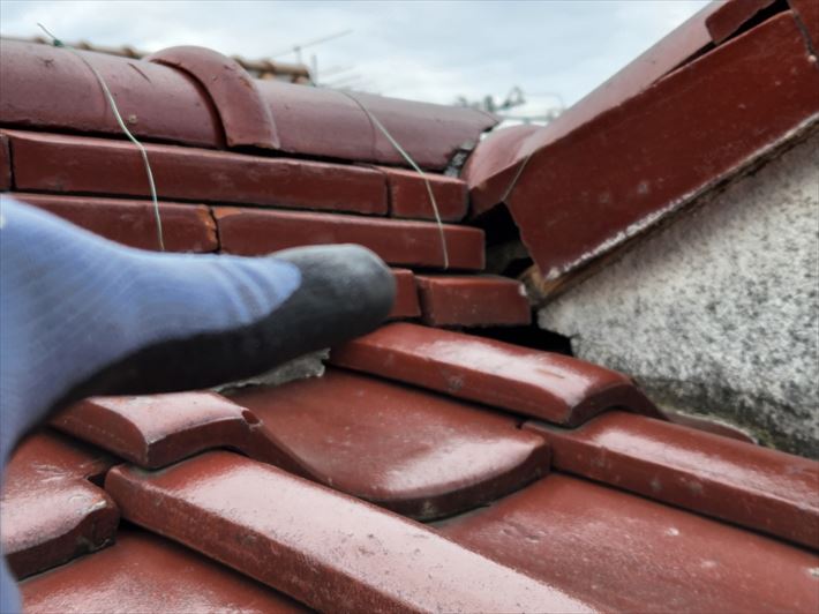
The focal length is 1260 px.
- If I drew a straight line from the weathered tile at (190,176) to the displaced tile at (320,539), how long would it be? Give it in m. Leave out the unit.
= 0.338
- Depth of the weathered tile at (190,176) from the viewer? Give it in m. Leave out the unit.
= 0.836
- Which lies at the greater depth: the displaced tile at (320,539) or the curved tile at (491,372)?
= curved tile
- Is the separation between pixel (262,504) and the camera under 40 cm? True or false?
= false
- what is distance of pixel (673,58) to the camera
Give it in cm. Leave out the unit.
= 86.2
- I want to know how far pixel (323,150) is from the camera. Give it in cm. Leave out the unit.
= 94.8
